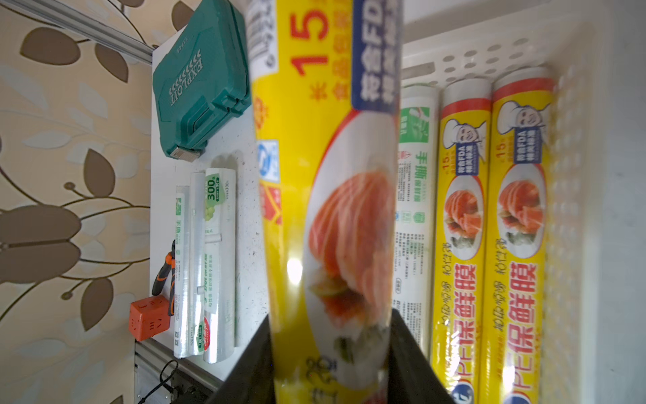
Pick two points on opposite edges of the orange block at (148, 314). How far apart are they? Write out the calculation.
Real span ≈ 7.8 cm
Edge pixels: (144, 299), (154, 334)
Span in the image = √((154 - 144)² + (334 - 299)²) = 36 px
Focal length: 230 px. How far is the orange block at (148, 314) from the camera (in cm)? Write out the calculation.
Distance = focal length · real span / span in the image = 230 · 7.8 / 36 = 49.8 cm
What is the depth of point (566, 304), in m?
0.154
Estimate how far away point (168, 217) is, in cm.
54.3
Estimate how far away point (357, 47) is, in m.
0.056
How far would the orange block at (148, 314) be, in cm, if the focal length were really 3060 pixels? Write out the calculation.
Distance = focal length · real span / span in the image = 3060 · 7.8 / 36 = 663.0 cm
